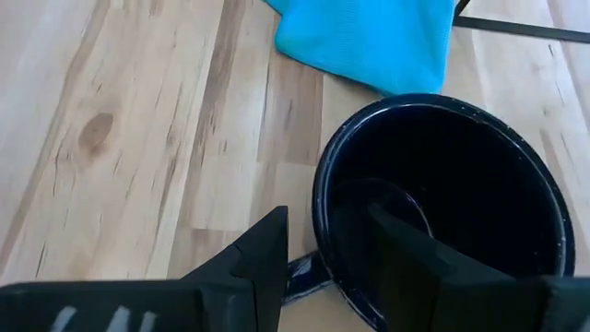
Q: What distance separates the spot at pixel (93, 148) from the camera in mm?
A: 199mm
Q: What distance separates the spot at pixel (279, 279) from the camera in mm?
A: 83mm
Q: What distance separates the spot at pixel (323, 94) from the camera in mm?
A: 235mm
Q: What distance separates the spot at pixel (223, 261) from the camera in mm?
A: 64mm
Q: What distance separates the spot at pixel (195, 91) from the camera in mm?
A: 223mm
Q: What distance separates the spot at pixel (286, 308) from the camera in mm?
A: 180mm
